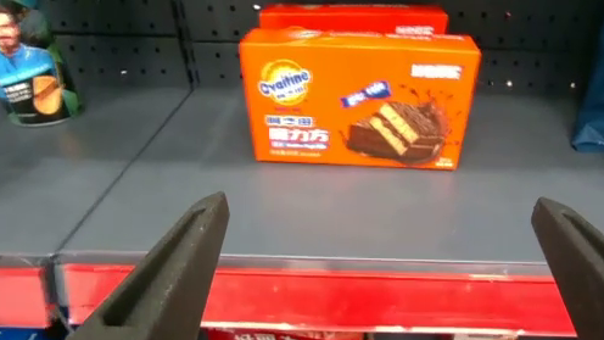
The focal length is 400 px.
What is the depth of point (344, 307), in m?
0.270
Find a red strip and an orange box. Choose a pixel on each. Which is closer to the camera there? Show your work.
Red strip: pixel (317, 300), depth: about 26.8 cm
Orange box: pixel (361, 96), depth: about 33.4 cm
Depths: 26.8 < 33.4
Closer to the camera: red strip
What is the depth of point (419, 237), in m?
0.290
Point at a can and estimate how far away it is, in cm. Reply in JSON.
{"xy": [17, 55], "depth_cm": 36.4}
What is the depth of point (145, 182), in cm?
33.4
